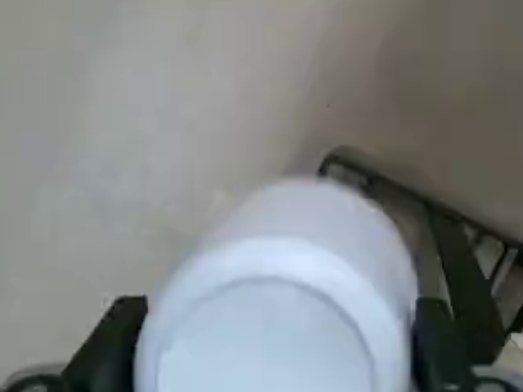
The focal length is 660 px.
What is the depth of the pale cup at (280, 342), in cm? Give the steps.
Physical size ≈ 5.6 cm
Opposite edges: (138, 342), (411, 342)
Size in pixels = 411 - 138 = 273 px
Distance = focal length · physical size / size in pixels = 660 · 5.6 / 273 = 13.5 cm
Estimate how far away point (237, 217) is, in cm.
14.9
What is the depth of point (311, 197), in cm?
15.8
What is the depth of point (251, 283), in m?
0.131
